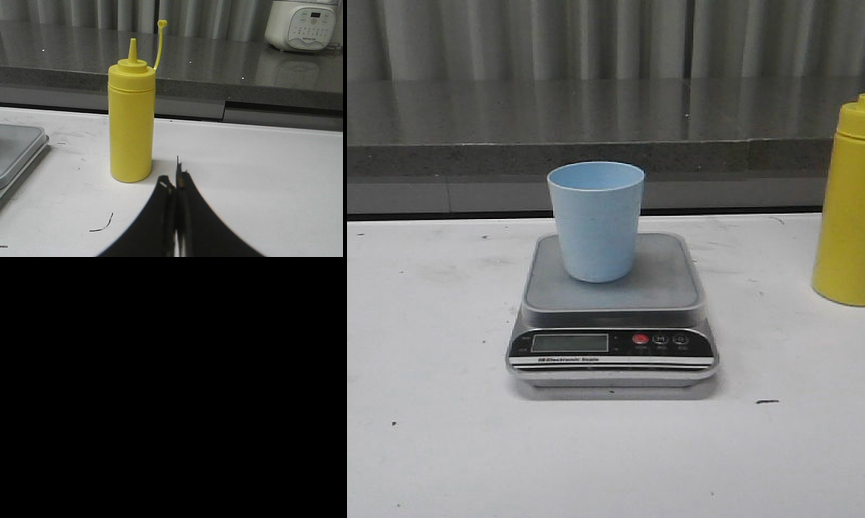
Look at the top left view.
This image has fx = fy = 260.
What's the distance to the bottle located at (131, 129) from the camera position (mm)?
350 millimeters

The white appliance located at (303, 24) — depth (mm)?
879 millimeters

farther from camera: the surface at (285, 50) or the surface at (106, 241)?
the surface at (285, 50)

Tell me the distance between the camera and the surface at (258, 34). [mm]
1149 millimeters

